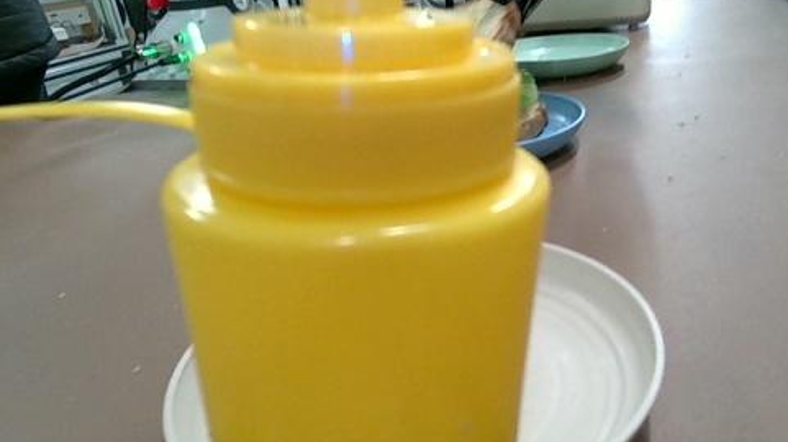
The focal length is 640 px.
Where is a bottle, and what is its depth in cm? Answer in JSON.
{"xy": [356, 207], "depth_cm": 6.1}
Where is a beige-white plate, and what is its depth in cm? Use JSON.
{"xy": [597, 344], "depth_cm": 27.1}
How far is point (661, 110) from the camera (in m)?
0.63
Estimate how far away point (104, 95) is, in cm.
101.9
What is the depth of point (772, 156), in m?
0.49
